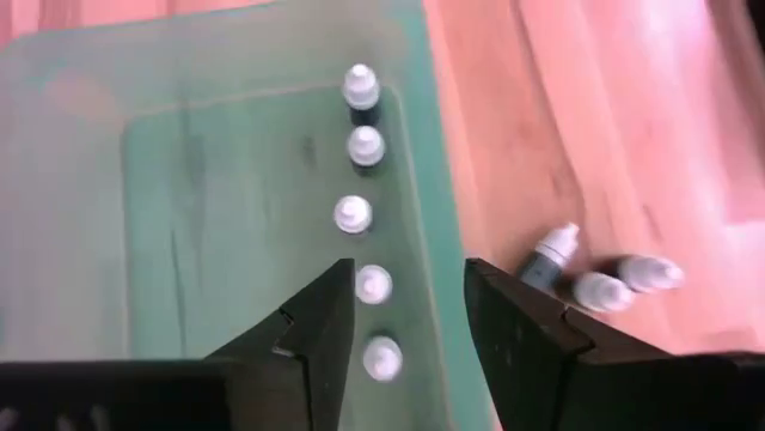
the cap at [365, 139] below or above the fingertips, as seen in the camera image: above
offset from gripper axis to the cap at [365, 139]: left 0.7in, then up 0.9in
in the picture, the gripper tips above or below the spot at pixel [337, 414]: above
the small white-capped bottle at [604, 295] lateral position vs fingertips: right 3.6in
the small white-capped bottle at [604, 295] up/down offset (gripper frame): down 1.6in
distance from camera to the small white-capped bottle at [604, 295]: 6.9in
